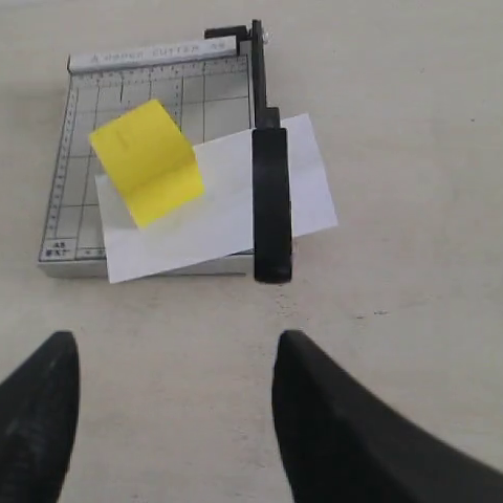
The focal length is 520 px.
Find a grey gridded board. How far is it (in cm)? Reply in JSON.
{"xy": [205, 94], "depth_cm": 46.2}
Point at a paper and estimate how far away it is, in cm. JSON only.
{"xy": [147, 157], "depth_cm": 36.6}
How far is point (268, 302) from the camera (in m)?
0.404
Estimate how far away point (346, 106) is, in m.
0.473
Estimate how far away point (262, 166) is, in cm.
27.2
